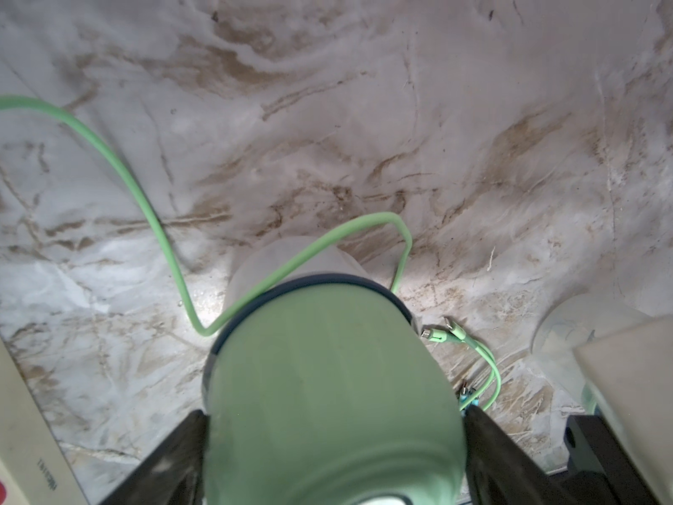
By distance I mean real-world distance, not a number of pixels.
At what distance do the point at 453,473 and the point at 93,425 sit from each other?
0.670 ft

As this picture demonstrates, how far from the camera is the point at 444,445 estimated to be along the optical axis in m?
0.07

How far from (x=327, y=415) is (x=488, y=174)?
166mm

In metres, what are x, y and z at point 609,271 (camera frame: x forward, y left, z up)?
(0.248, -0.239, -0.016)

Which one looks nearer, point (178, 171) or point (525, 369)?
point (178, 171)

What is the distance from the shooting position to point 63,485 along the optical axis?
6.48 inches

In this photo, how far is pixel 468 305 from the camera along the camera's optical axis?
8.47 inches

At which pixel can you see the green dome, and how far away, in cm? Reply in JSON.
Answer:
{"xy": [329, 384], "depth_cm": 7.2}

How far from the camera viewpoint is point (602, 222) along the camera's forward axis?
0.726 ft

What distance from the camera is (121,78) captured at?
0.11m

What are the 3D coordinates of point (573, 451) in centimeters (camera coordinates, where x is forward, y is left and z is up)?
(11.7, -10.0, -7.9)

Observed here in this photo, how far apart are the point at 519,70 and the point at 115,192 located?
210 millimetres

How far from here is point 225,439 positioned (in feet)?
0.23

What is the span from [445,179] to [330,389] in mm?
138

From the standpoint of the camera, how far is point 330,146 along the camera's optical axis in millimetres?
144

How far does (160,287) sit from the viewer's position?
0.481 ft

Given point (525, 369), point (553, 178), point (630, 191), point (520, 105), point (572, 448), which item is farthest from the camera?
point (525, 369)

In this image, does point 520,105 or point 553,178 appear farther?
point 553,178
